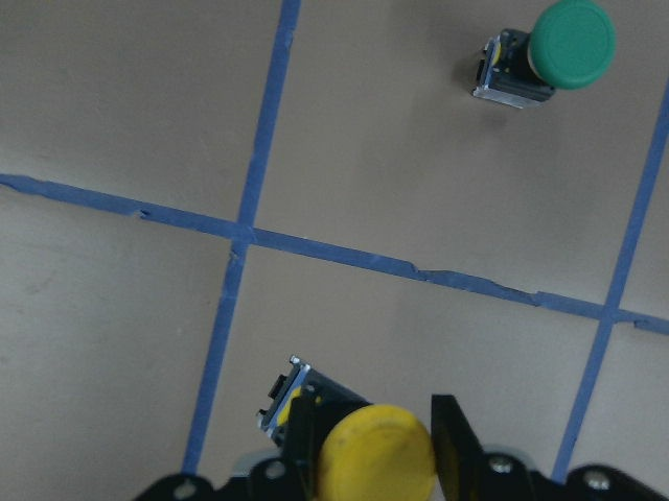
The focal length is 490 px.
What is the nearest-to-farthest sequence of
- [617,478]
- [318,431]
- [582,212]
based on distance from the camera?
[617,478] < [318,431] < [582,212]

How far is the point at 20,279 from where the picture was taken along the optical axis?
28.0 centimetres

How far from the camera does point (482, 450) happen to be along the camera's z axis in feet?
0.395

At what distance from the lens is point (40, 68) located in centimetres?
26.5

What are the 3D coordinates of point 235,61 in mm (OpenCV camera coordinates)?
(-56, -106, 272)

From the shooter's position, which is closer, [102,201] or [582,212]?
[102,201]

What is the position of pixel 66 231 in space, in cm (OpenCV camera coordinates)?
(-15.5, -1.1, 27.8)

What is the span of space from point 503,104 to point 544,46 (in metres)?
0.074

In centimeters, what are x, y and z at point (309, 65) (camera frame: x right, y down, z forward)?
(-1.5, -10.5, 27.5)

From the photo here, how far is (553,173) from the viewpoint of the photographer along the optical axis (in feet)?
0.968

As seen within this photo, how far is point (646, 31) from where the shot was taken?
0.286 metres

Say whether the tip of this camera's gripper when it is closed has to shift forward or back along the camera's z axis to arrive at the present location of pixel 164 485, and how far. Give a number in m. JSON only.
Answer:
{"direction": "back", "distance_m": 0.056}

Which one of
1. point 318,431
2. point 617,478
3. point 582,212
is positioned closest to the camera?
point 617,478

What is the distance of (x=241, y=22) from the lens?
269 mm

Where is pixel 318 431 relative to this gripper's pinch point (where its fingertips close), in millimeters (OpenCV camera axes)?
(-18, 0, -6)

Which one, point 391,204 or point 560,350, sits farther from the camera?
point 560,350

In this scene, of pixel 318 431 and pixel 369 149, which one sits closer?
pixel 318 431

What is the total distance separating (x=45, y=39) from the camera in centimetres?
26.3

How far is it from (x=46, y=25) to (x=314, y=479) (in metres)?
0.270

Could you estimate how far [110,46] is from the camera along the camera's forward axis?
26.6 cm

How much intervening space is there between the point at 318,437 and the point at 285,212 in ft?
0.525

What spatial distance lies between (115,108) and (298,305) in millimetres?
153

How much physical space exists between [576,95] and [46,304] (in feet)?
1.103

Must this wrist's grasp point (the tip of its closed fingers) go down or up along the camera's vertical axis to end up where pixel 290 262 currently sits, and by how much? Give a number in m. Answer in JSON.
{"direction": "up", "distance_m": 0.051}

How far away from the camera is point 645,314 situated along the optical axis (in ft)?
1.028

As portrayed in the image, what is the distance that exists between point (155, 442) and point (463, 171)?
0.251m

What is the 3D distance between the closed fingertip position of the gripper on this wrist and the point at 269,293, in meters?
0.146
